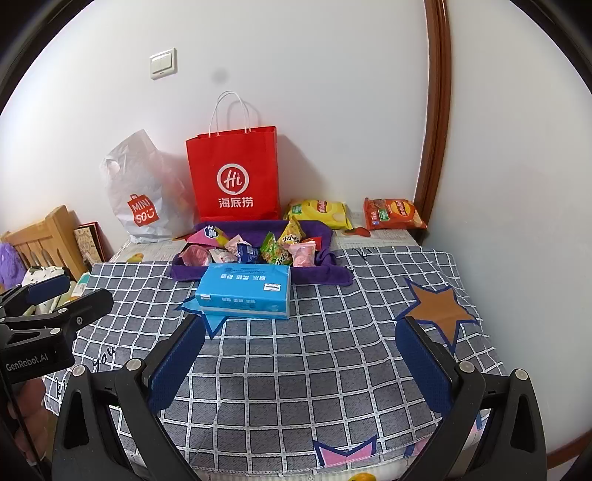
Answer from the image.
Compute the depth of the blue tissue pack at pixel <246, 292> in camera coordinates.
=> 35.1 centimetres
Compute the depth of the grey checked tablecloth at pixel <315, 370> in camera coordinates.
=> 28.9 centimetres
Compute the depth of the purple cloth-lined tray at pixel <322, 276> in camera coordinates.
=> 44.0 centimetres
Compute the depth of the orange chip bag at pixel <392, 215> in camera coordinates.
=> 63.9 centimetres
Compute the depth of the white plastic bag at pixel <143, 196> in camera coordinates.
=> 49.0 centimetres
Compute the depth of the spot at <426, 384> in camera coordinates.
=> 6.9 centimetres
